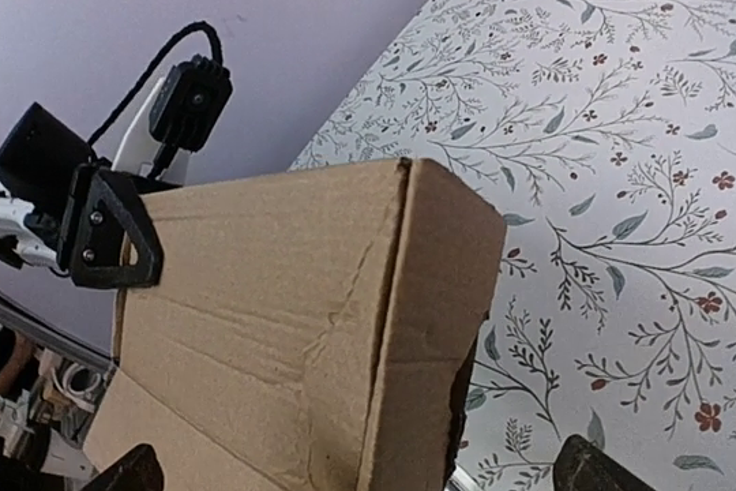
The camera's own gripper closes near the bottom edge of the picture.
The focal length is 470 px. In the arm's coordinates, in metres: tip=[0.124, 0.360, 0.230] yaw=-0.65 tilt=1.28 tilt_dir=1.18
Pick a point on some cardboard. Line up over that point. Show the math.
Cardboard: pixel (293, 355)
Where the gripper would land: (362, 474)
Error right in the picture ≈ -0.015 m
Error up in the picture ≈ 0.033 m
Picture right, in the arm's axes = (cos(yaw), sin(yaw)) = (cos(-0.65), sin(-0.65)) = (0.796, -0.605)
Picture up, in the arm's axes = (-sin(yaw), cos(yaw)) = (0.605, 0.796)
Move = error right × picture right + error up × picture up = -0.015 × (0.796, -0.605) + 0.033 × (0.605, 0.796) = (0.008, 0.035) m
Target = tip + move = (0.124, 0.360) + (0.008, 0.035) = (0.132, 0.395) m
Length of the move = √(0.008² + 0.035²) = 0.036 m
Lined up to begin with (within 0.02 m)? 0.036 ≥ 0.02, so no
